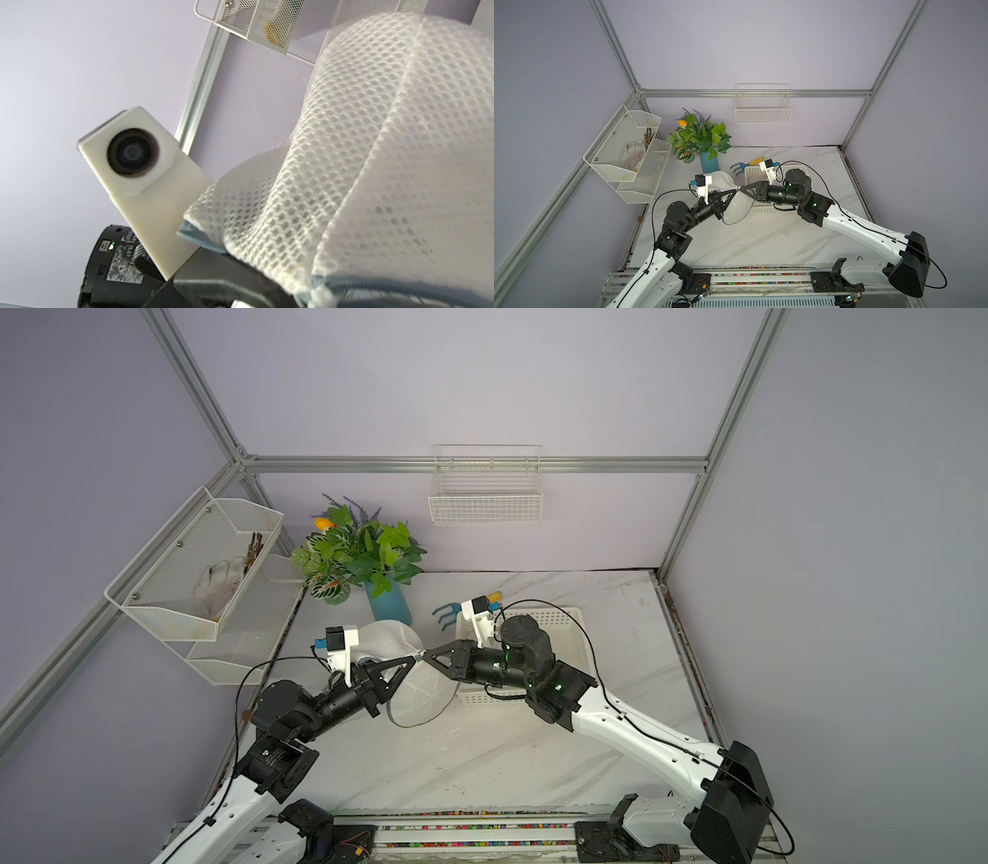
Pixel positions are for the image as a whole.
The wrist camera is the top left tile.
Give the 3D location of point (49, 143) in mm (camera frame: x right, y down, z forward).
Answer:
(-285, -19, 627)

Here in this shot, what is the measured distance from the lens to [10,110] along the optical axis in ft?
2.004

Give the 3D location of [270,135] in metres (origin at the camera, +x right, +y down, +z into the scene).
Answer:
(0.047, -0.031, 0.637)

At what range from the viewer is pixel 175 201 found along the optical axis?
0.658 ft

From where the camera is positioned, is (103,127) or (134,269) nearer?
(103,127)

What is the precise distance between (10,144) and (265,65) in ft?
1.287

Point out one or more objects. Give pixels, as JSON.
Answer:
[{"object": "laundry bag", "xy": [464, 146]}]

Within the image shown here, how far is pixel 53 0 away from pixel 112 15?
73 millimetres

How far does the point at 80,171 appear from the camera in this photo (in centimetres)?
64.0

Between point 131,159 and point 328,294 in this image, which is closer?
point 328,294

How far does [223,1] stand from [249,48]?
81 millimetres

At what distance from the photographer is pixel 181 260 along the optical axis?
0.680 ft

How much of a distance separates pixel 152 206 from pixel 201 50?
1.397 feet

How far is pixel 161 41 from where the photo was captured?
58.0 cm

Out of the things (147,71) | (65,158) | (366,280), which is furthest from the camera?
(65,158)

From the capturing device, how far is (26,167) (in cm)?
63.8

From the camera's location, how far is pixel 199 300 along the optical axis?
17.0cm

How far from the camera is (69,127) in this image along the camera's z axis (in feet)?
2.031
